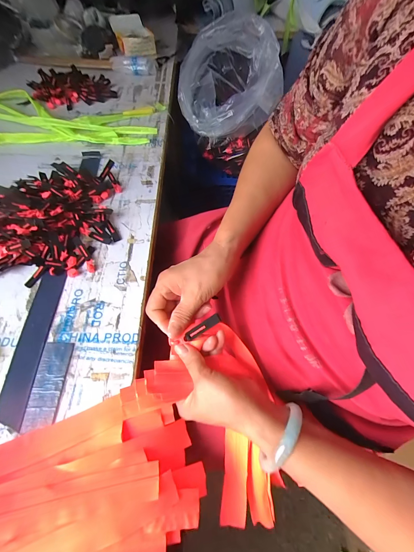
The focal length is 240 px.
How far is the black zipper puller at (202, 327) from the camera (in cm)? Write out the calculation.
Endpoints: (184, 340), (219, 315)
True size: about 5.2 cm
Size in the image = sqrt((219 - 184)^2 + (340 - 315)^2) = 43 px
Depth = focal length * true size / size in the image = 240 * 5.2 / 43 = 29.0 cm
